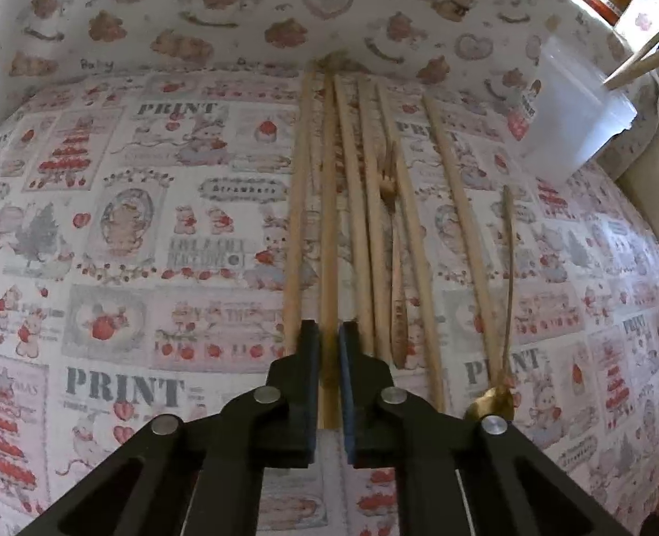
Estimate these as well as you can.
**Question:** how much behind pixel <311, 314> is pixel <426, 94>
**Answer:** About 0.105 m

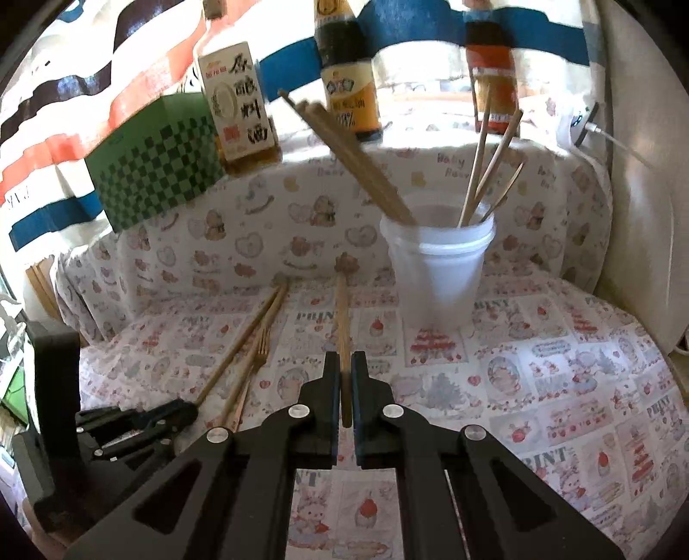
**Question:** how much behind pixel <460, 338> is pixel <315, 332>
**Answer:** About 0.041 m

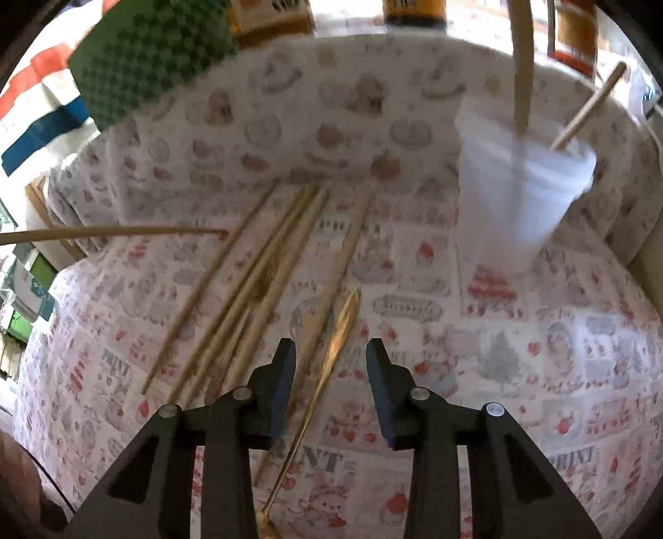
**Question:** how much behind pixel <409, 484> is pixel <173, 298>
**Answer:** About 0.091 m

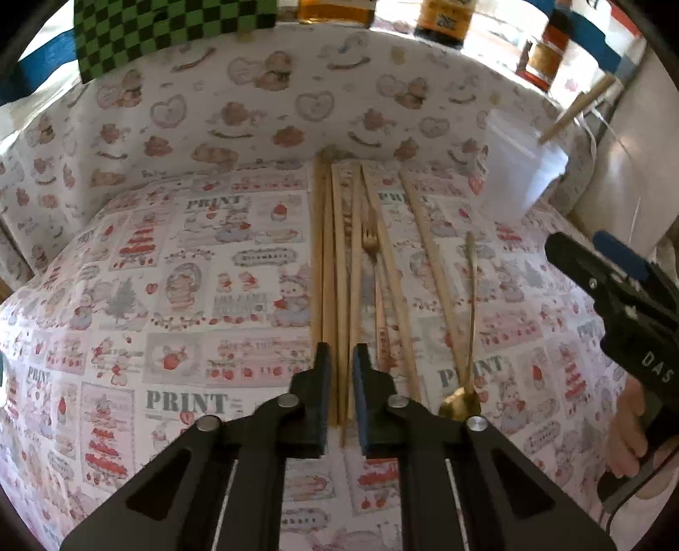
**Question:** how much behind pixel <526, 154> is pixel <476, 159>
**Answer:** About 0.064 m

